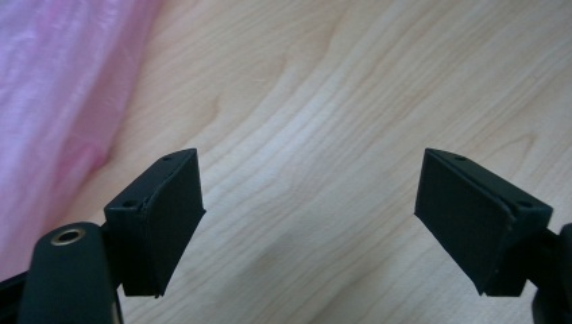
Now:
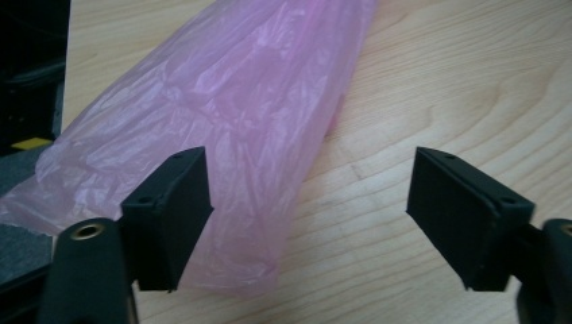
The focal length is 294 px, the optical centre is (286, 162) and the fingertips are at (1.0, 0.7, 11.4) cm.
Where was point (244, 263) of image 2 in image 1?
out of view
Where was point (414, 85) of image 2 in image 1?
[204, 75]
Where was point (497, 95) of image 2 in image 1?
[283, 63]
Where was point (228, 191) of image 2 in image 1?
out of view
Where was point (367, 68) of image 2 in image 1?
[158, 69]
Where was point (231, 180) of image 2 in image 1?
out of view
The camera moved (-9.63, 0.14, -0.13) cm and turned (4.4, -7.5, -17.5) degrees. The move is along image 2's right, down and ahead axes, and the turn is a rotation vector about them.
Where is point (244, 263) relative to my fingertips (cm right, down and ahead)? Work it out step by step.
In image 1: out of view, so can't triangulate
Depth ≈ 13.3 cm
Right of the camera = (x - centre x) · depth / focal length = (244 - 286) · 13.3 / 294 = -1.9 cm
Down from the camera = (y - centre y) · depth / focal length = (263 - 162) · 13.3 / 294 = 4.6 cm
From the fingertips = (right, down, depth) - fingertips = (-1.9, 4.6, 13.3) - (1.0, 0.7, 11.4) = (-2.9, 3.9, 1.9) cm
Between the fingers? no
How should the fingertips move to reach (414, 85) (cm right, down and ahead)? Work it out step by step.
In image 1: (204, 75)
Lens distortion: small
With the camera's turn undone = (204, 75) rotated by (-4.4, 7.5, 17.5) degrees = (270, 86)
Parallax in x = 270 - 414 = -144 px
Pixels from centre = 270 - 286 = -16 px
Depth = (focal length · move right - pixels from centre · move ahead) / parallax = (294 · (-9.63) - (-16) · (-0.13)) / (-144) = (-2831.22 - 2.08) / (-144) = -2833.3 / (-144) = 19.7 cm
Right of the camera = (x - centre x) · depth / focal length = (414 - 286) · 19.7 / 294 = 8.6 cm
Down from the camera = (y - centre y) · depth / focal length = (85 - 162) · 19.7 / 294 = -5.2 cm
From the fingertips = (right, down, depth) - fingertips = (8.6, -5.2, 19.7) - (1.0, 0.7, 11.4) = (7.6, -5.9, 8.3) cm
Between the fingers? no
